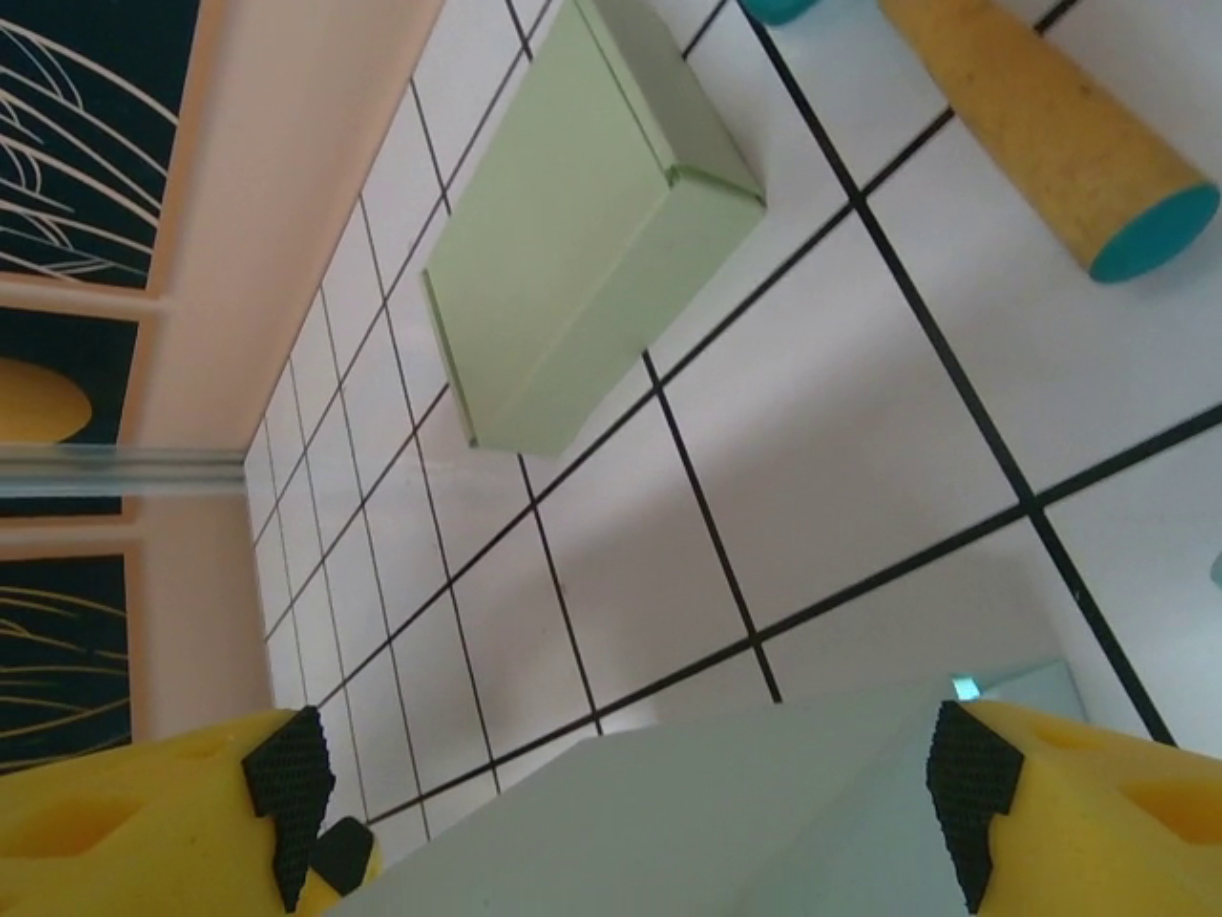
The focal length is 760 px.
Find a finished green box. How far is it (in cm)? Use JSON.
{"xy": [613, 191], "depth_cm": 24.5}
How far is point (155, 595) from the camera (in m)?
0.772
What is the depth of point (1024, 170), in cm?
16.4
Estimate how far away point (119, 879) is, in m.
0.058
